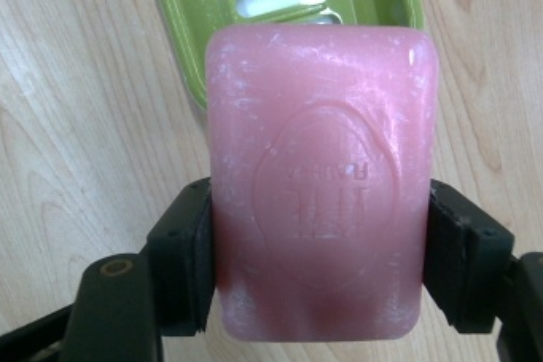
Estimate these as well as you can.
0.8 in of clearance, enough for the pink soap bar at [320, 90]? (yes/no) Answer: No.
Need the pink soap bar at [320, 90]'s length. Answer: It comes to about 2.6 in.
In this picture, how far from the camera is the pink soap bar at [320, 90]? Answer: The camera is 2.6 in from the pink soap bar at [320, 90].
